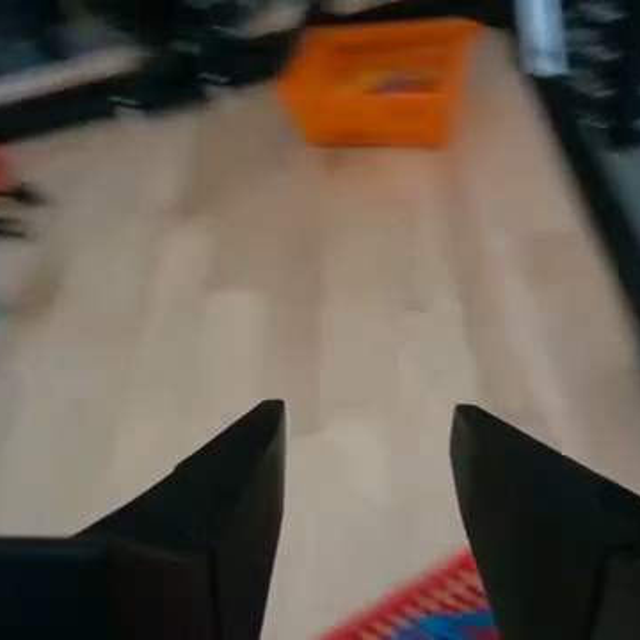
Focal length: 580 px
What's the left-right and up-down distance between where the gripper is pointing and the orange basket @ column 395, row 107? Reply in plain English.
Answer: The lateral and vertical move bringing the gripper in line with the orange basket is 2.3 inches to the right and 2.5 inches up.
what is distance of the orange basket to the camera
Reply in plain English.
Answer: In camera coordinates, the orange basket has a depth of 18.6 inches.
